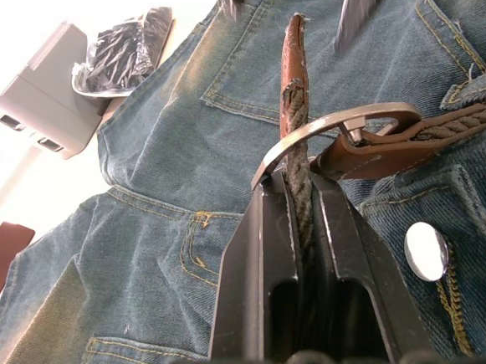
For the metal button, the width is 0.5 in.
